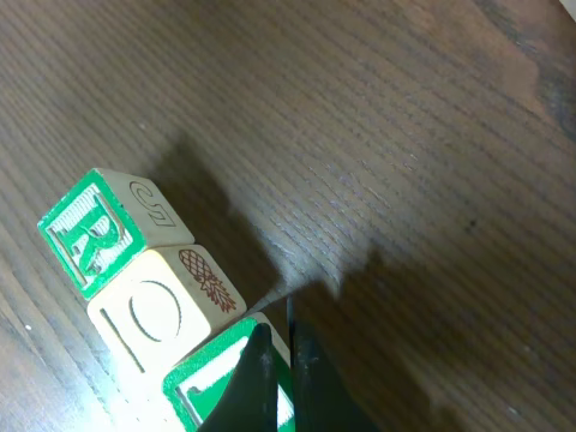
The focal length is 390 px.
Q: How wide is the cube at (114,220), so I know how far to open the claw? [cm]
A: 3.8
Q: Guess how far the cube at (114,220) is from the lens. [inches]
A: 4.4
